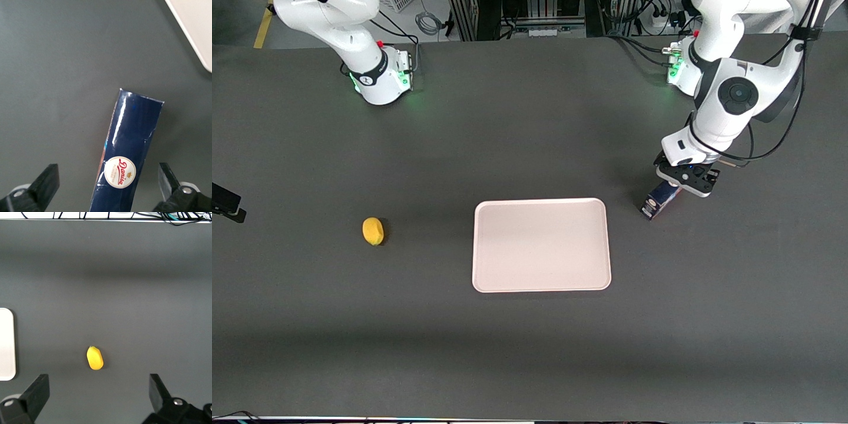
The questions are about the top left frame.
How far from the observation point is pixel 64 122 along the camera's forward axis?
0.278m

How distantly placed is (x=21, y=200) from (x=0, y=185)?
24.8 centimetres

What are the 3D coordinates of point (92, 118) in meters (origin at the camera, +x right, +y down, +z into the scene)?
(-0.021, 0.020, 0.273)

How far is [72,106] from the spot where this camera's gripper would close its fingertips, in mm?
133

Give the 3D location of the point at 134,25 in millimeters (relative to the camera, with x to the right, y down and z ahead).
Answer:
(41, -118, 251)

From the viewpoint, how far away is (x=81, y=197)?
0.291 meters

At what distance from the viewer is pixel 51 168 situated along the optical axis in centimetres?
14.1

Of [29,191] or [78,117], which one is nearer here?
[29,191]

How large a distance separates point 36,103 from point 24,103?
2.0 cm

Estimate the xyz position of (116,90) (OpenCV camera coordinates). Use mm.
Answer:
(17, -24, 264)

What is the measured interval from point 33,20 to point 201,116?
0.292 meters

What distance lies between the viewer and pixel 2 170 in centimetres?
29.4

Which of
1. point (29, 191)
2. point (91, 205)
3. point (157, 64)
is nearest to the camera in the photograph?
point (29, 191)

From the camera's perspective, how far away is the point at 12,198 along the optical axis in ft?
0.339

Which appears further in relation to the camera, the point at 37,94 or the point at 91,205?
the point at 37,94

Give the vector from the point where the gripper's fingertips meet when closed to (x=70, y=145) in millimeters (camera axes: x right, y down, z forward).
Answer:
(-58, 10, 118)

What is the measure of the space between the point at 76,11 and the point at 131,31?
8.6 centimetres

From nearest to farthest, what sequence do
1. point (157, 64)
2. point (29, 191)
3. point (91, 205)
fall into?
1. point (29, 191)
2. point (91, 205)
3. point (157, 64)

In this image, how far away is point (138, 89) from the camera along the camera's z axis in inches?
10.22

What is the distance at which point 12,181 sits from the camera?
0.968ft

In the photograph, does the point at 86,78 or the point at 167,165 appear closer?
the point at 167,165

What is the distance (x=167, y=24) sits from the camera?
0.805 feet

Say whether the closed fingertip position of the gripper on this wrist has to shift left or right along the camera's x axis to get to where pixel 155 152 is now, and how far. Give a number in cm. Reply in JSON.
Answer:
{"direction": "right", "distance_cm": 7.9}

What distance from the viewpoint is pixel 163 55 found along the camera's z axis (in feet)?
0.822

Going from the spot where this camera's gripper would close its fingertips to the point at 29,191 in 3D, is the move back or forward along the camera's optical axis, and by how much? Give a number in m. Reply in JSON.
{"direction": "back", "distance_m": 0.049}

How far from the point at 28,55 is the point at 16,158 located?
16.7 cm
